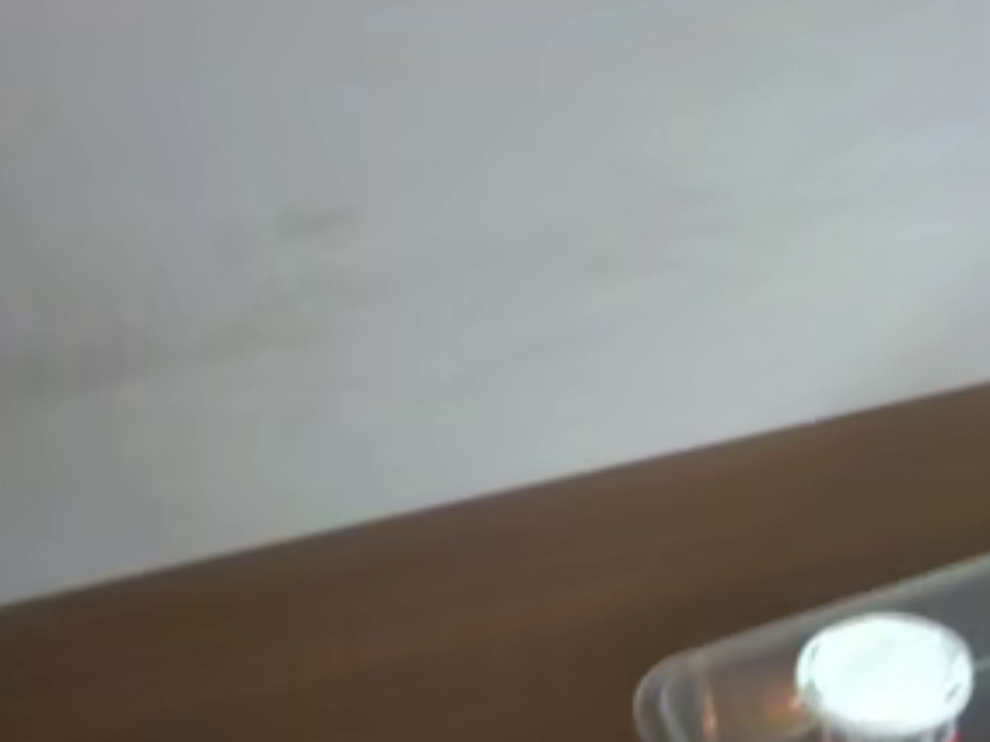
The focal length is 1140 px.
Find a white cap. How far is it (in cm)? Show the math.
Pixel: (883, 673)
Opposite edges: (799, 675), (970, 675)
Apparent size = 970 - 799 = 171 px
Physical size ≈ 3.4 cm
Depth = focal length * physical size / apparent size = 1140 * 3.4 / 171 = 22.7 cm
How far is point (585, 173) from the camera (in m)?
0.597
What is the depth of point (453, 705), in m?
0.482
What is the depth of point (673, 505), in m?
0.607
